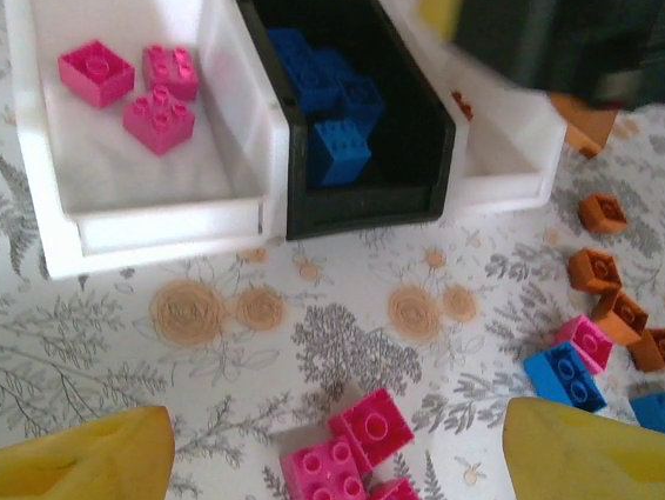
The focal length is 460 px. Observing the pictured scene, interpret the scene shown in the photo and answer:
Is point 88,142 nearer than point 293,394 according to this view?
No

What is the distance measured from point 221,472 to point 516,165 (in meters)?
0.33

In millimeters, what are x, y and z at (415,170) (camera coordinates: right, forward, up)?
(59, 327, 57)

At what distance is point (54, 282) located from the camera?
234 mm

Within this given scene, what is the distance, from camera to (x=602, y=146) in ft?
1.64

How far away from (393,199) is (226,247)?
0.11 m

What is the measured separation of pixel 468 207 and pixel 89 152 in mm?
256

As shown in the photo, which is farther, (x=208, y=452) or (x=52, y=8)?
(x=52, y=8)

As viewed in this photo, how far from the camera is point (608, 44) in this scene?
0.17 metres

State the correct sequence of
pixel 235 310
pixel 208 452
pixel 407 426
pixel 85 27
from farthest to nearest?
pixel 85 27, pixel 235 310, pixel 407 426, pixel 208 452

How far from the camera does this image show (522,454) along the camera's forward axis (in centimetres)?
8.6

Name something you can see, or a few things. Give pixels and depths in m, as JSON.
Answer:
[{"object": "white plastic tray", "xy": [150, 226], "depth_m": 0.226}]

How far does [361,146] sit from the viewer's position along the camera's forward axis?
311 mm

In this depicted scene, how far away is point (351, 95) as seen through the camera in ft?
1.10

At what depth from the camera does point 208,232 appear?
24.2 cm

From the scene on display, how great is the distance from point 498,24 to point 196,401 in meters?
0.21

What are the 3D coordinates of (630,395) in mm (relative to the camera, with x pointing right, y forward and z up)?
(228, 347, -112)

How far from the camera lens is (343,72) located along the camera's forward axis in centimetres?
36.1
